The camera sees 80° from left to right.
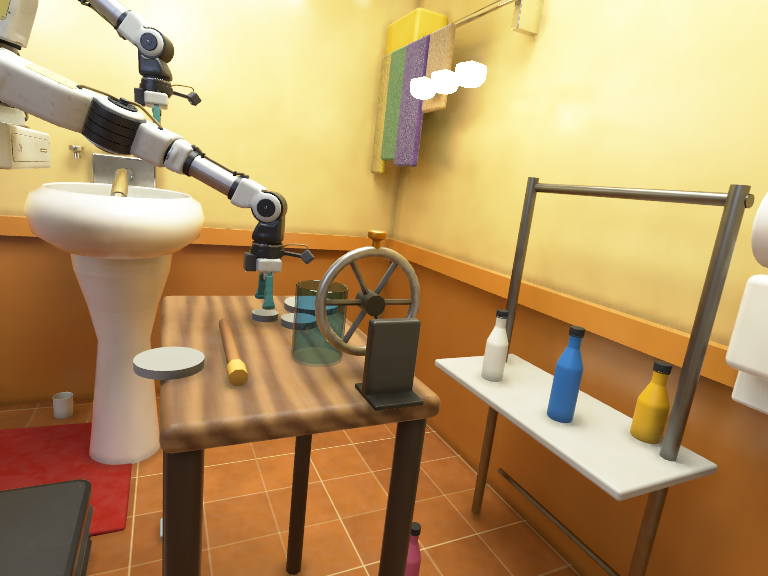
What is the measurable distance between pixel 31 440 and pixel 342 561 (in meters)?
1.389

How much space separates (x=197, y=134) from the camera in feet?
7.174

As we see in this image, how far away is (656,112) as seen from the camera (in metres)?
1.287

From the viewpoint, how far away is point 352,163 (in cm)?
254.4

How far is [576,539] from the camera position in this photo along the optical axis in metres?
1.397

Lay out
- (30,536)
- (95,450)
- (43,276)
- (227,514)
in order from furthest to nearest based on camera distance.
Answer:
(43,276), (95,450), (227,514), (30,536)

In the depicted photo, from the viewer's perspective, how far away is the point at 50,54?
189.0 cm

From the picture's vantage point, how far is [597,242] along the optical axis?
1459mm

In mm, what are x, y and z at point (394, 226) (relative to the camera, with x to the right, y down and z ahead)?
(63, -368, 2738)

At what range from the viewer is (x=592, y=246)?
1.476m

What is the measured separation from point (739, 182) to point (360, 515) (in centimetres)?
154.0

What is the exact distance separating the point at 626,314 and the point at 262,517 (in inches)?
54.15

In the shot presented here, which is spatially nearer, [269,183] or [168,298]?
[168,298]

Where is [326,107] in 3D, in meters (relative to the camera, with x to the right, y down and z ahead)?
(-0.303, -0.951, 2.412)

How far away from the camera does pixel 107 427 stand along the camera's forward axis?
1760 mm

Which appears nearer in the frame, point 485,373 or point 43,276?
point 485,373

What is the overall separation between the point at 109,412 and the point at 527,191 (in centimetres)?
172.6

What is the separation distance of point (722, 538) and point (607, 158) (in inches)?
42.28

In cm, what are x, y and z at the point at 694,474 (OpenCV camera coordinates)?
(69.4, 41.7, 102.4)

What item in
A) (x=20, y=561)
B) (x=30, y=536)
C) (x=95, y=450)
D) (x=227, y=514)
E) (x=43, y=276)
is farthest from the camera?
(x=43, y=276)

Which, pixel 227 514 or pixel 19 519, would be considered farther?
pixel 227 514

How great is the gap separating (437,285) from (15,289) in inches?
75.70

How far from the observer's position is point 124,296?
164.4 centimetres
